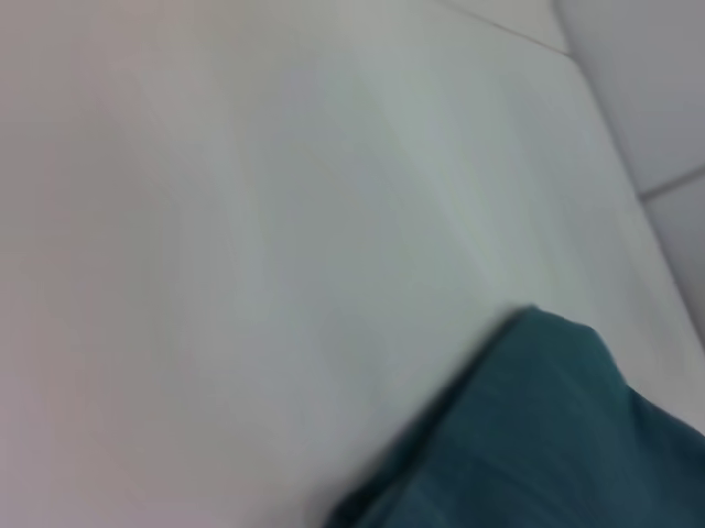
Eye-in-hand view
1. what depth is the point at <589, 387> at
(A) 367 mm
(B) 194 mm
A
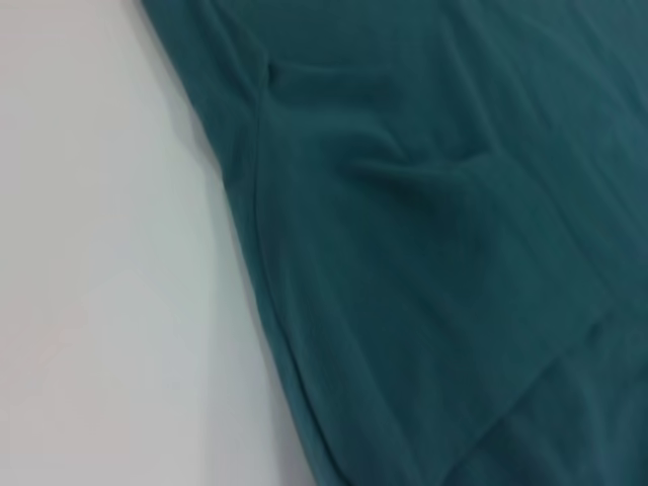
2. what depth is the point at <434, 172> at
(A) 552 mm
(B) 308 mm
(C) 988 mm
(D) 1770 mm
B
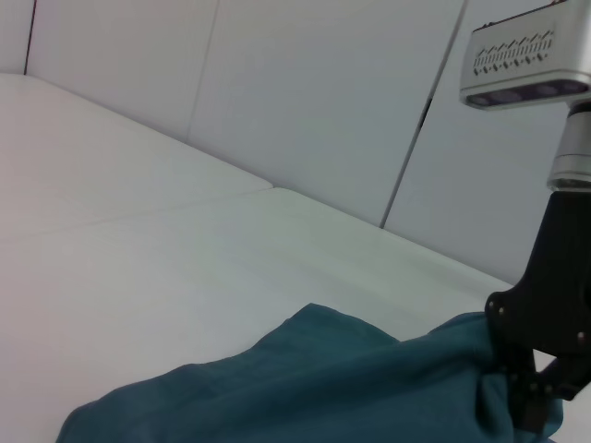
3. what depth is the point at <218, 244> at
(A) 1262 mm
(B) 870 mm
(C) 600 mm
C
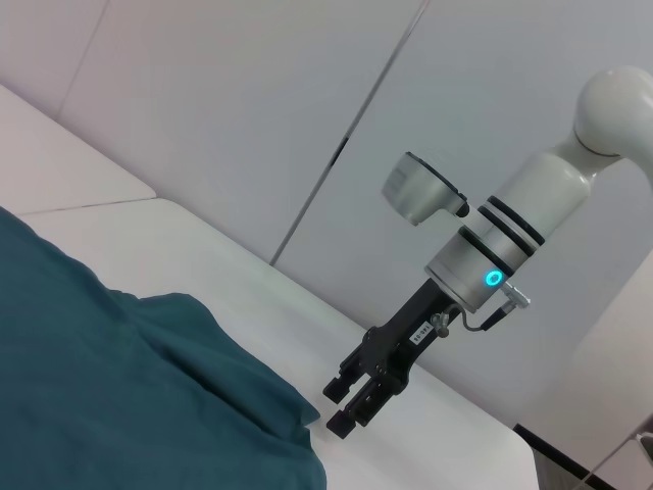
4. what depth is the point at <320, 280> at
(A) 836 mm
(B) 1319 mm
A
